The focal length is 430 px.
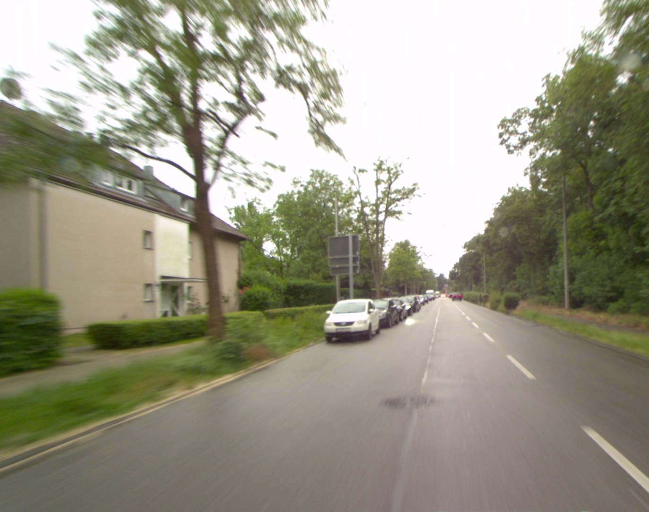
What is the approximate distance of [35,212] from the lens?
19237 mm

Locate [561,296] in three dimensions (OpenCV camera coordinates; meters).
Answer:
(21.42, 3.47, 34.99)

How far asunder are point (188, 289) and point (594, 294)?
25.1 m

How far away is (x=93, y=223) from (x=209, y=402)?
52.1 ft

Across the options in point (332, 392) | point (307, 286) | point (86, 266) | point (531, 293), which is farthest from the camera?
point (531, 293)

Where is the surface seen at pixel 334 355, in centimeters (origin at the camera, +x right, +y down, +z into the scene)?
(40, 290, 1269)

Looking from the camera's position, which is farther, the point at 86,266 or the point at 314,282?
the point at 314,282

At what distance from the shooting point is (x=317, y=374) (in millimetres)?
9808

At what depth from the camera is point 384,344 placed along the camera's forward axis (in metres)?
14.6

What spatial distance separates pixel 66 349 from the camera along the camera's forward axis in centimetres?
1212

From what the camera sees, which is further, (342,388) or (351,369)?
(351,369)

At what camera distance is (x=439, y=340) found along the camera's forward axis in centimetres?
1452

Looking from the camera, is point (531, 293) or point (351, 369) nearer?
point (351, 369)

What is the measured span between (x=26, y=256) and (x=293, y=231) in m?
35.3

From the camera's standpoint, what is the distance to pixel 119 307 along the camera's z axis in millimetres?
22454

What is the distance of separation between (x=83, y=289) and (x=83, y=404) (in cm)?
1508

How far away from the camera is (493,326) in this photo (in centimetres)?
1838

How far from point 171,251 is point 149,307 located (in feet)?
11.4

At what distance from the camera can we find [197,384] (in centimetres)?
927

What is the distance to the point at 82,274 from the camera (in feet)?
68.3

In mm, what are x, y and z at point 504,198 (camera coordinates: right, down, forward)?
(22448, -7412, 50615)

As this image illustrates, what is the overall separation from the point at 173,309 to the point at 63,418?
20984mm

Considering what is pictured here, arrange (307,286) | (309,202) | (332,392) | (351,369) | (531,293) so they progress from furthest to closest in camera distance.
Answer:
(531,293) > (309,202) > (307,286) > (351,369) > (332,392)
